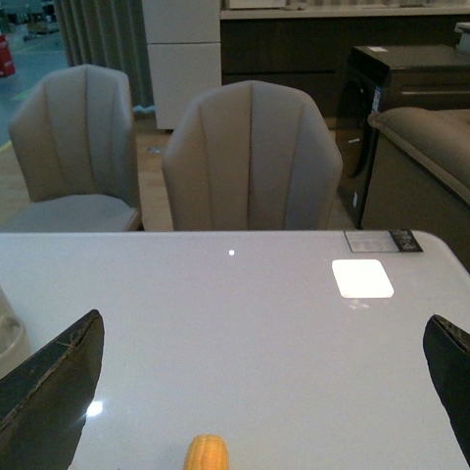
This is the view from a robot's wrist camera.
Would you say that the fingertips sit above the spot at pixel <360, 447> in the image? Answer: Yes.
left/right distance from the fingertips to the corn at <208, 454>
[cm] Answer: Left: 3.0 centimeters.
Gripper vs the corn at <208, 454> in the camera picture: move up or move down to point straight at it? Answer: Down.
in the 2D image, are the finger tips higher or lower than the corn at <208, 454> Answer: Higher.
